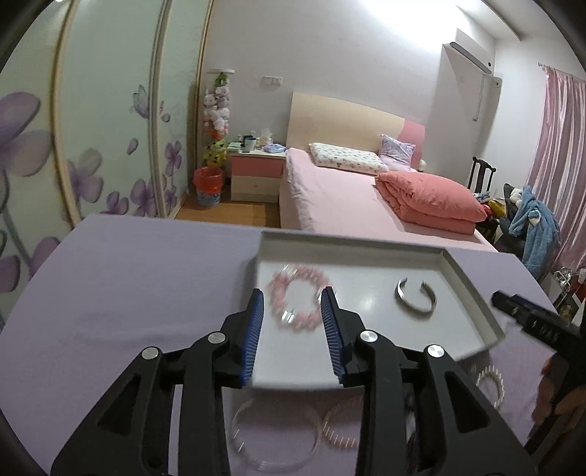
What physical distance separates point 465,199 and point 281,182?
142.3 centimetres

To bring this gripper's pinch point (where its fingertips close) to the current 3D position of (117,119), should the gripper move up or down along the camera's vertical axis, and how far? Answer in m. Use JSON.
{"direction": "up", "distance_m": 0.592}

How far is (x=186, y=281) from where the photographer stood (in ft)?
0.832

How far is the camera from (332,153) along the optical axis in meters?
1.782

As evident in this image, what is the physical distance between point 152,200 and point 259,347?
146.0 cm

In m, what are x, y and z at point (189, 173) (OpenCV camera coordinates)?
(-0.968, -0.604, 1.925)

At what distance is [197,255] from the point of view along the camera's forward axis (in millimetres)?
295

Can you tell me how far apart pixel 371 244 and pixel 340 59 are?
2152mm

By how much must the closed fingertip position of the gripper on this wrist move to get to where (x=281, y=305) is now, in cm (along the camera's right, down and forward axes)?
(-1.2, 4.1, 11.4)

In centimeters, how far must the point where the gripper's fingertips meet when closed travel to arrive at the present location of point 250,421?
12.1

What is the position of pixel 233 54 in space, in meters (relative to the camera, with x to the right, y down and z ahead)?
(-0.538, -1.675, 1.509)

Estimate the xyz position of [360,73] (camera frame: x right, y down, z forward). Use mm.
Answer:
(659, -1592, 1701)

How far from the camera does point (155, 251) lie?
284 millimetres

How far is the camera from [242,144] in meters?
1.882

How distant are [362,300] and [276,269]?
0.390 ft

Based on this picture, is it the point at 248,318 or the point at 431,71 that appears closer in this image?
the point at 248,318

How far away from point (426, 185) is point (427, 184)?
14mm

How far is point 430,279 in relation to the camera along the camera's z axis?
319 mm

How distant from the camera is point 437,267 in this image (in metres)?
0.347

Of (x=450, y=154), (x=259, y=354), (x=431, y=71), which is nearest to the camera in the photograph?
(x=259, y=354)

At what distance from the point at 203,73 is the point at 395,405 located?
90.86 inches

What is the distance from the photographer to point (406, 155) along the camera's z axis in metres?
2.004

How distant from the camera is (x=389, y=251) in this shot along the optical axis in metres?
0.337

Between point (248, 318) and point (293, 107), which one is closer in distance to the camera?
point (248, 318)

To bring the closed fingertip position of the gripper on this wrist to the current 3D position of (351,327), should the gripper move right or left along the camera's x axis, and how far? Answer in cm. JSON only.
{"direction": "right", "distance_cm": 2.4}

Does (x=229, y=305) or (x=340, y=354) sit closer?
(x=340, y=354)

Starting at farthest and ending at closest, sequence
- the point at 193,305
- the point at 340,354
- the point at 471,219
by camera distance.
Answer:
the point at 471,219 > the point at 193,305 > the point at 340,354
